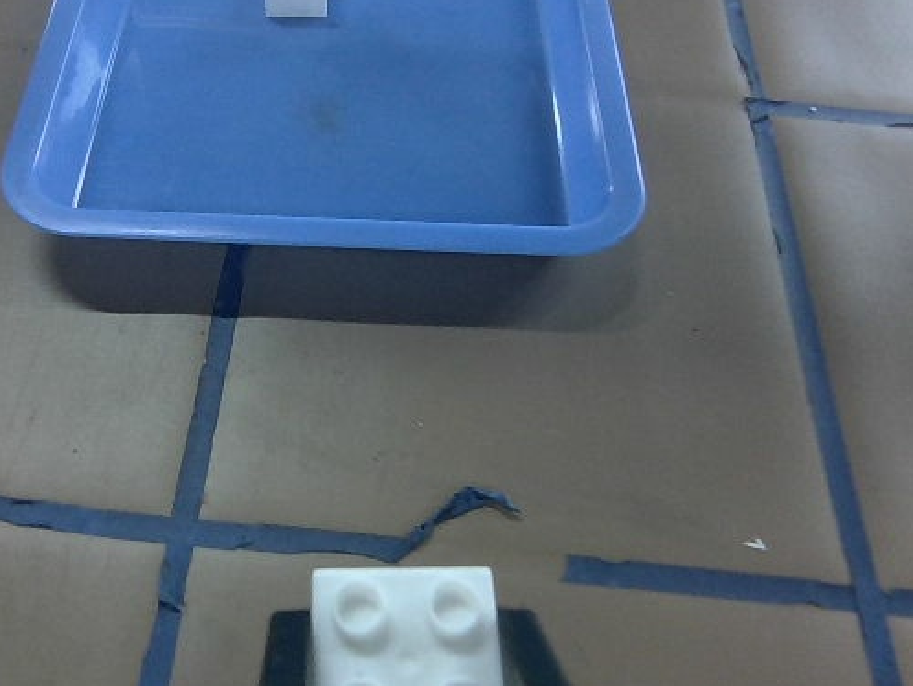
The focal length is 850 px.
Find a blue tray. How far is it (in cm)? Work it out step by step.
Location: (449, 116)
Edges: (28, 85), (623, 85)
Span in the image = 623 − 28 = 595 px
Real span ≈ 26.8 cm
Distance from the camera = focal length × real span ÷ span in the image = 850 × 26.8 ÷ 595 = 38.3 cm
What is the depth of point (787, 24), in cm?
45.2
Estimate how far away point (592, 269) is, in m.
0.364
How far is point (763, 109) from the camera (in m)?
0.418
